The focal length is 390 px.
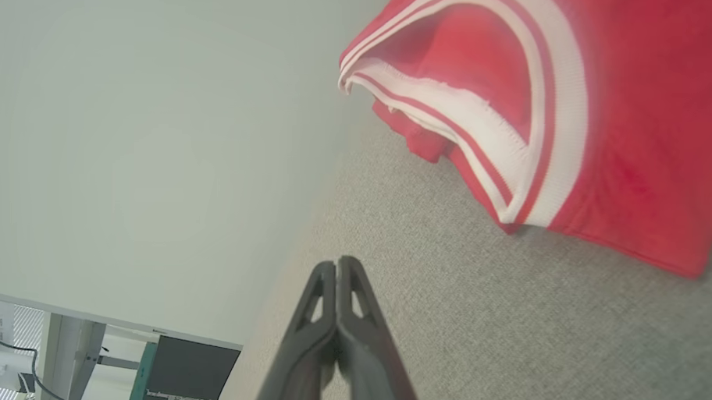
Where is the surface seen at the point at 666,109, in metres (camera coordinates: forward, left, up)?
(0.128, -0.101, 0.029)

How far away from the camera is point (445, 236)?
8.50 inches

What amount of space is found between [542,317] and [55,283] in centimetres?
89.5

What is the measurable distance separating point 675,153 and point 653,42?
0.038 meters

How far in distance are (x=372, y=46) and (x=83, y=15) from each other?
57.0cm

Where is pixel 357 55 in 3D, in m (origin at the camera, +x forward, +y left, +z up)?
(0.226, 0.000, 0.085)

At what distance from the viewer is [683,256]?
0.392ft

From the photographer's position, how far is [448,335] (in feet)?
0.634

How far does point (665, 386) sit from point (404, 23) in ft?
0.603

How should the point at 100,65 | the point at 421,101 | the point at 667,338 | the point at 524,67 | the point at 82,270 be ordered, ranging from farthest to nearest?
the point at 82,270 → the point at 100,65 → the point at 421,101 → the point at 524,67 → the point at 667,338

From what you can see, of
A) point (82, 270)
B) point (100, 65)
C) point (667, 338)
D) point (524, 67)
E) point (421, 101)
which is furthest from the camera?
point (82, 270)

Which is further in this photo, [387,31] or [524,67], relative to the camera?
[387,31]

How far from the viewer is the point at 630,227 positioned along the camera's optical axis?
0.425 ft

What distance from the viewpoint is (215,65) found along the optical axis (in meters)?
0.632

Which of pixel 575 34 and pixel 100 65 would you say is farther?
pixel 100 65

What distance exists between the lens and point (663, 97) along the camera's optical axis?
0.423 ft

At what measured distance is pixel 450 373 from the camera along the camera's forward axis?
0.609 feet

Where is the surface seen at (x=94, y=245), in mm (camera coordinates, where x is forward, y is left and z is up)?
(711, 508, -88)

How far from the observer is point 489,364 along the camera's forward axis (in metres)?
0.169

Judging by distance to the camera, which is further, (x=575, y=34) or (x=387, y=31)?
(x=387, y=31)

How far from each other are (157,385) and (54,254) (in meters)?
0.715

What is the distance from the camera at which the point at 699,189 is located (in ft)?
0.395

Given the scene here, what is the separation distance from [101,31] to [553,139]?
2.211 feet
